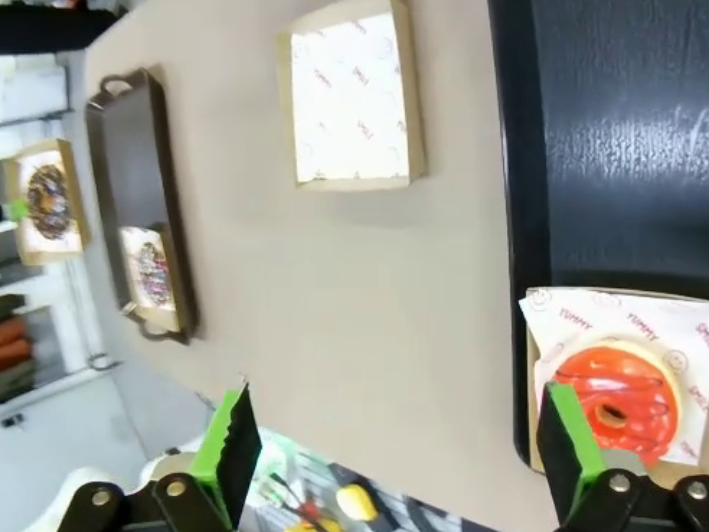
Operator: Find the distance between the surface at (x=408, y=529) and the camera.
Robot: around 0.759 m
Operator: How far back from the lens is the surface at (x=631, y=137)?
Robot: around 0.273 m
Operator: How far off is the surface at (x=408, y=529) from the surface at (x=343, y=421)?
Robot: around 0.341 m
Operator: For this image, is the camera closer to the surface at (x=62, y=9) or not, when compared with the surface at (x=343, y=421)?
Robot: no
